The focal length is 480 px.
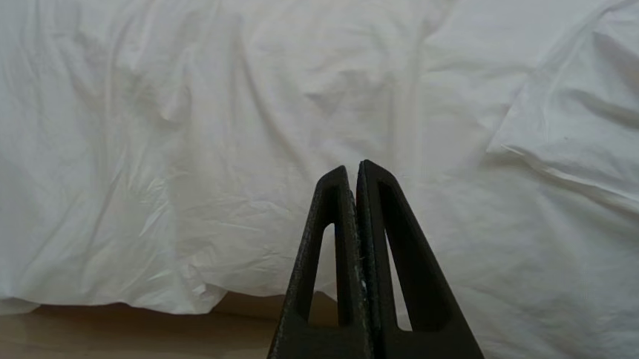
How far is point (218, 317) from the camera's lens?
90.5 centimetres

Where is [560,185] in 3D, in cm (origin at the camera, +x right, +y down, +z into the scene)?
(23.9, 0.6, 48.1)

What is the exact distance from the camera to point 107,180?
1.902 feet

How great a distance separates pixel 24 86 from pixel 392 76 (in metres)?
0.447

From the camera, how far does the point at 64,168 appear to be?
1.918 ft

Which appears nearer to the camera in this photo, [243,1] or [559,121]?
[559,121]

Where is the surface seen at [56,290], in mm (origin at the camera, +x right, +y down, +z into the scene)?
(-342, 145, 617)

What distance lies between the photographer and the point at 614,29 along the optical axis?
485 mm

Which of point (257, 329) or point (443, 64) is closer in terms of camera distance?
point (443, 64)

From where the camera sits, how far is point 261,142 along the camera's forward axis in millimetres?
513

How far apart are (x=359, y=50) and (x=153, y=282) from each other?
1.277 feet

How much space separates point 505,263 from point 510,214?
0.053 metres

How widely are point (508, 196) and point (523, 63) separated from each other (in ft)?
0.436

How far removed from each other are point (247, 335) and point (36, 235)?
1.353 feet

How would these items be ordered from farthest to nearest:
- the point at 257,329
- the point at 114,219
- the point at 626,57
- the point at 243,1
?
the point at 257,329 > the point at 114,219 > the point at 243,1 > the point at 626,57

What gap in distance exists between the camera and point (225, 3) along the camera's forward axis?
1.790 ft

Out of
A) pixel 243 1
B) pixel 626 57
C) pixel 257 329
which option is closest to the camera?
pixel 626 57

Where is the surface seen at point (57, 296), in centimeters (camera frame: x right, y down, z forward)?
(-34.3, 15.3, 61.8)

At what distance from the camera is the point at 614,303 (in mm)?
509

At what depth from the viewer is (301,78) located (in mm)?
502

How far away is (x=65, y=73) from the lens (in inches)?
22.78

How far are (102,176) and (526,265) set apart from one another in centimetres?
49.3
